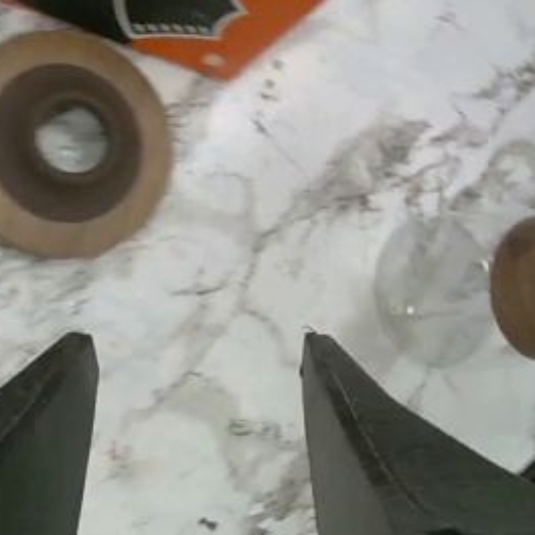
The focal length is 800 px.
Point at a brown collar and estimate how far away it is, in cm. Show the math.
Position in the image: (523, 286)
Opposite edges: (531, 218), (534, 360)
Apparent size = √((534 − 531)² + (360 − 218)²) = 142 px
True size ≈ 6.4 cm
Depth = focal length × true size ÷ apparent size = 800 × 6.4 ÷ 142 = 36.1 cm
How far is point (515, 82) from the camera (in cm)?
49.0
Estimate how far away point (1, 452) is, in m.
0.090
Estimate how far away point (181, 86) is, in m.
0.388
